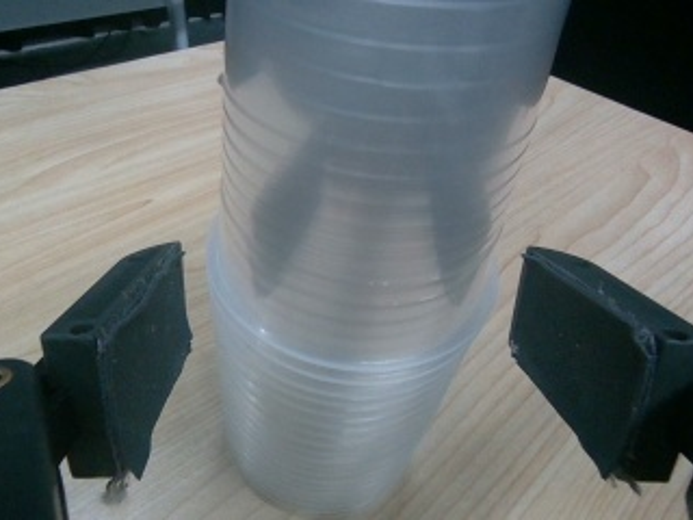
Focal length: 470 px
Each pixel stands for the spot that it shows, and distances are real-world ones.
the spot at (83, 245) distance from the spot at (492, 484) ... 21 cm
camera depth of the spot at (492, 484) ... 17 cm
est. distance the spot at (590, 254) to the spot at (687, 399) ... 22 cm
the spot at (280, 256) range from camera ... 9 cm
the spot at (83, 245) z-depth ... 23 cm
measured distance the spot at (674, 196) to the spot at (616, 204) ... 5 cm
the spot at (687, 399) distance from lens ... 7 cm
